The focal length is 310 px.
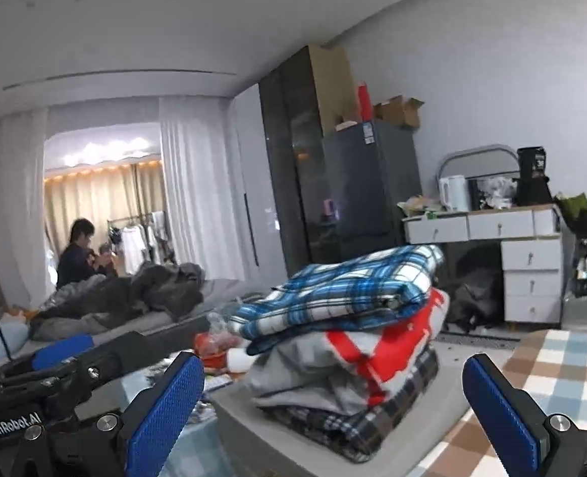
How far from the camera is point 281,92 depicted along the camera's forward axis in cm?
216.0

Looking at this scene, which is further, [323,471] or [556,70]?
[556,70]

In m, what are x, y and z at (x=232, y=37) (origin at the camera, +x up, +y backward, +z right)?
(1.476, -1.942, -0.494)

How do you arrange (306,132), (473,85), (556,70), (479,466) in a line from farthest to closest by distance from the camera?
1. (306,132)
2. (473,85)
3. (556,70)
4. (479,466)

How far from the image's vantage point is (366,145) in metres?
1.705

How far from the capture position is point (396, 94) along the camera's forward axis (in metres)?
1.968

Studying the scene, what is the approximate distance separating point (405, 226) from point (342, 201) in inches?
16.78

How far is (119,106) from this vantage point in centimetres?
248.8

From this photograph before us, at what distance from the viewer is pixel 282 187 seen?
2.278m

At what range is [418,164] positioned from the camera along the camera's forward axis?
6.398 ft

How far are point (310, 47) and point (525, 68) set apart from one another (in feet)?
4.642

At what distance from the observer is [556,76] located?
1144 mm

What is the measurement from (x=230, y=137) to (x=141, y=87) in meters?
0.982

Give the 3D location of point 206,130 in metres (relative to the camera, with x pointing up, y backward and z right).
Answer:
(0.927, -2.541, -0.769)

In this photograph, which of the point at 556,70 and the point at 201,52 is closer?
the point at 556,70

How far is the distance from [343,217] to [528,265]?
3.636 feet

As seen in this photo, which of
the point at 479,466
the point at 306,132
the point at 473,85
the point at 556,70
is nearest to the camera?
the point at 479,466

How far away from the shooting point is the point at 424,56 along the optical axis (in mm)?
1744

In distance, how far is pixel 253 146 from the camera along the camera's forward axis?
2428 mm

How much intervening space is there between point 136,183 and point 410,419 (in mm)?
3365

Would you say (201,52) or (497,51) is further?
(201,52)

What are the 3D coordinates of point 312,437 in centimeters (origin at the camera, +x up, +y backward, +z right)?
(-26.6, -36.1, 1.8)

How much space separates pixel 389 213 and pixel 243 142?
1423 millimetres
